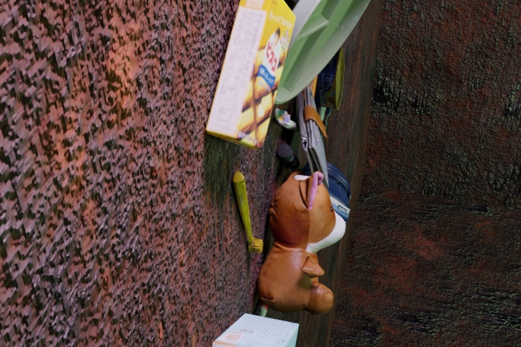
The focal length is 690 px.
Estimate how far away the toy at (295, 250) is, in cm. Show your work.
Edge pixels: (313, 171), (292, 312)
Real span ≈ 19.8 cm
Span in the image = √((313 − 292)² + (312 − 171)²) = 143 px
Depth = focal length × real span ÷ span in the image = 690 × 19.8 ÷ 143 = 95.5 cm
